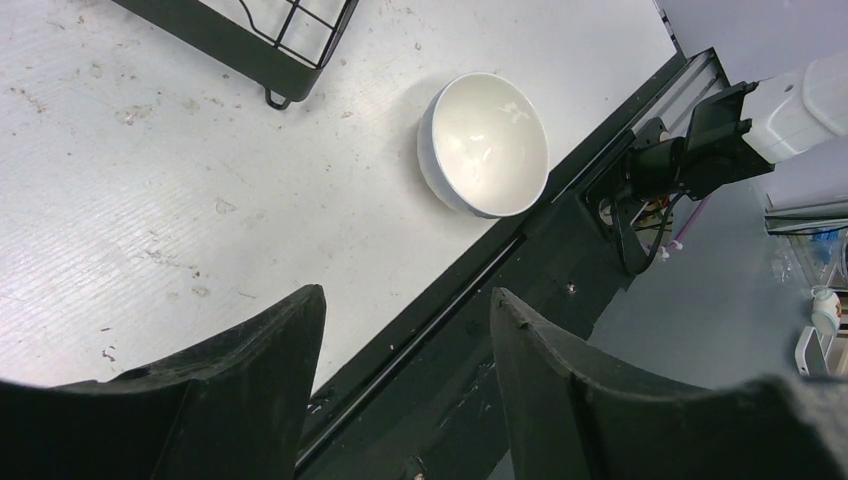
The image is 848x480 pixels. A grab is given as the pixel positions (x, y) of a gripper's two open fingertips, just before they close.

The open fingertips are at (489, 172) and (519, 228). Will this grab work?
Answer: Yes

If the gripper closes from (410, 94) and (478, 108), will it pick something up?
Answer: No

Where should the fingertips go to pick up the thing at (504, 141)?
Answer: [[407, 202], [456, 179]]

